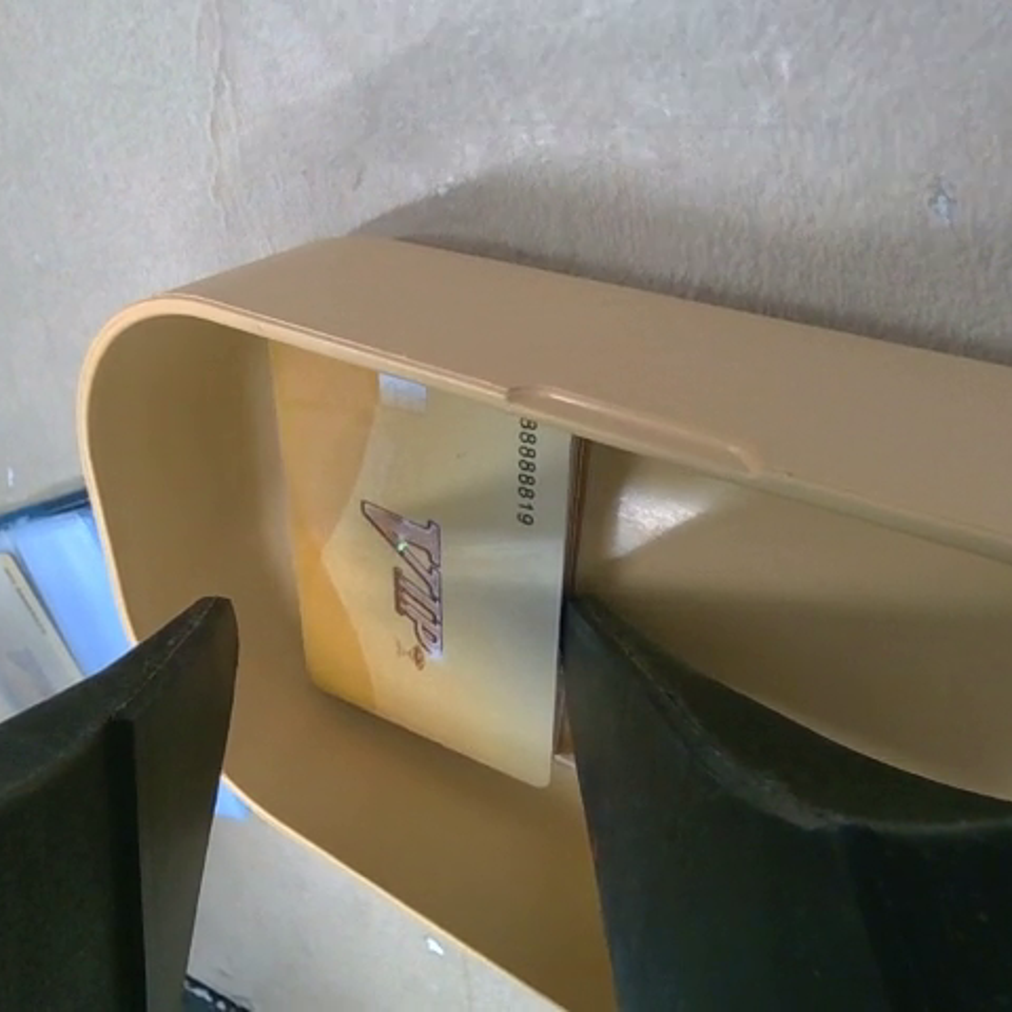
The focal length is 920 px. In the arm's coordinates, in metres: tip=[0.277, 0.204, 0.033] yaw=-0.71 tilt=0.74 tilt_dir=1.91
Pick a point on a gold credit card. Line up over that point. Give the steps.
Gold credit card: pixel (433, 483)
Going straight down, the gripper lands at: (430, 591)
Offset right in the picture: about 0.001 m
Offset up in the picture: about 0.022 m
Picture right, in the arm's axes = (cos(yaw), sin(yaw)) = (cos(-0.71), sin(-0.71)) = (0.758, -0.652)
Picture up, in the arm's axes = (-sin(yaw), cos(yaw)) = (0.652, 0.758)
Move = offset right * picture right + offset up * picture up = 0.001 * (0.758, -0.652) + 0.022 * (0.652, 0.758) = (0.015, 0.016) m
Target = tip + move = (0.277, 0.204) + (0.015, 0.016) = (0.292, 0.220) m
Length of the move = sqrt(0.015^2 + 0.016^2) = 0.022 m
Lined up before moving (within 0.02 m)? 0.022 >= 0.02, so no
